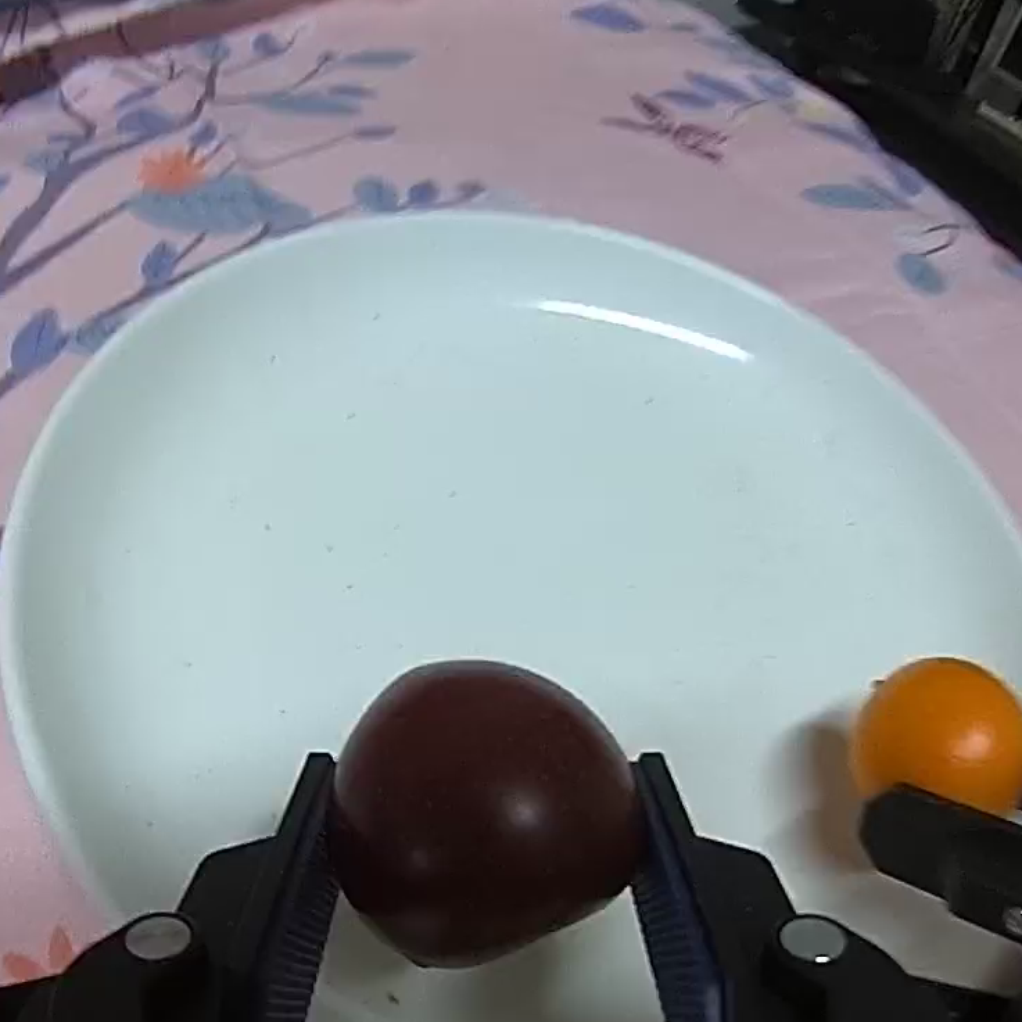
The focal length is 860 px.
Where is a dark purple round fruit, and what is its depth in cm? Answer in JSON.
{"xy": [481, 823], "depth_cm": 9.9}
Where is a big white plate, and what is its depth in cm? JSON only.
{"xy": [373, 448], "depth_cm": 22.3}
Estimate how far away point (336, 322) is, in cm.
23.8
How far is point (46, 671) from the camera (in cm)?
14.2
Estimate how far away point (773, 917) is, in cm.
8.3
